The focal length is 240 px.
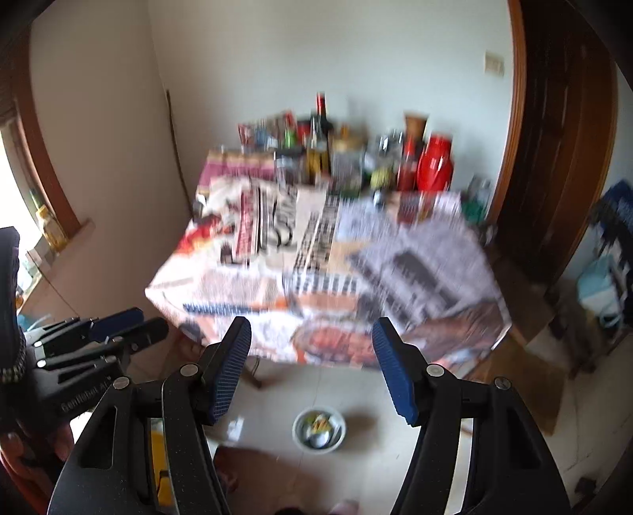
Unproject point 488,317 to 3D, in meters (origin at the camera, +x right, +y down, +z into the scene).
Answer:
(0.330, 0.101, 0.351)

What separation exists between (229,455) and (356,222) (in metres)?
1.047

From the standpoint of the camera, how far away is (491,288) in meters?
0.394

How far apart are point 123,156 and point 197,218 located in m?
0.518

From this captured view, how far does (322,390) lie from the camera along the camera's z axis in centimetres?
97.4

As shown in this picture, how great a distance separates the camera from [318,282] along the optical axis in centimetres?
46.5

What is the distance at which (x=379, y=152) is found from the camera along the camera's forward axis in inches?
32.49

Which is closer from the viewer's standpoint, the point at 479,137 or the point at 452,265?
the point at 452,265

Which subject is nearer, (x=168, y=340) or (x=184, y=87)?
(x=184, y=87)

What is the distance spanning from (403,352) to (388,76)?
971 mm

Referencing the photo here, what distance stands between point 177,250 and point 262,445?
0.842 meters

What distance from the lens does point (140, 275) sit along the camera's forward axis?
88.4cm

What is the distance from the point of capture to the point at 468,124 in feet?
2.354

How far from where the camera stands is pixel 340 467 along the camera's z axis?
70.6cm

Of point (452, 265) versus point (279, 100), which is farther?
point (279, 100)

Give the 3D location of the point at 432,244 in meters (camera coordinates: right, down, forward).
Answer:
(0.284, -0.040, 0.511)

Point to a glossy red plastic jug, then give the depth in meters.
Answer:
(434, 164), 0.567 meters

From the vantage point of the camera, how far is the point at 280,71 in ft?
2.405
